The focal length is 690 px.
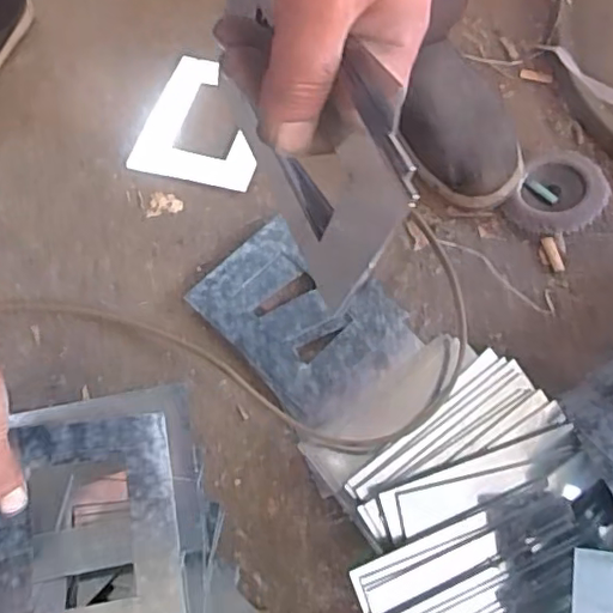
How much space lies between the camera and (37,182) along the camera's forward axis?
2.192 ft

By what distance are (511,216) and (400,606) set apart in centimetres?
35.2

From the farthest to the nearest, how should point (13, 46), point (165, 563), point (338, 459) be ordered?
point (13, 46)
point (338, 459)
point (165, 563)

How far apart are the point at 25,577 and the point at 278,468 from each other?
0.19m

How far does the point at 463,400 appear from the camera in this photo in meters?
0.50

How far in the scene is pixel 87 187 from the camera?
65.7 cm

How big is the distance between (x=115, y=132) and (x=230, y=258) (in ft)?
0.65

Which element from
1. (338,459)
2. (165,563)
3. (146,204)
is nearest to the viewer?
(165,563)

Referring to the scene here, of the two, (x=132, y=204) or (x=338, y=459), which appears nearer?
(x=338, y=459)

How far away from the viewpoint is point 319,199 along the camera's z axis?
0.32 meters

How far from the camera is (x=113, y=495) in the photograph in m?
0.49

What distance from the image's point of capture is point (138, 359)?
57.7 cm

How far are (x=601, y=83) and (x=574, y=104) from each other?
0.03m

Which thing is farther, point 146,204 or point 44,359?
point 146,204

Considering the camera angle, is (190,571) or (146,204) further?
(146,204)

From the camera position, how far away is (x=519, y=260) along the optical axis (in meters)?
0.61

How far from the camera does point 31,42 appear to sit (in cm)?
75.0

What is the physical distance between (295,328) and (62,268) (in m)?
0.22

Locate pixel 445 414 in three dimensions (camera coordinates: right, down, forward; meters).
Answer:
(0.101, 0.079, 0.501)

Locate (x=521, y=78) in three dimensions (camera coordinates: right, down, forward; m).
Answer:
(0.221, -0.234, 0.700)

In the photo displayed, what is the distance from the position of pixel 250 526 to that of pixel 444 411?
17.0 cm

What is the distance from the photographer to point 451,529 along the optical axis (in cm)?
47.0

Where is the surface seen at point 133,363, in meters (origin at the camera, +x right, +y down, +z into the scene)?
(-0.145, 0.048, 0.575)
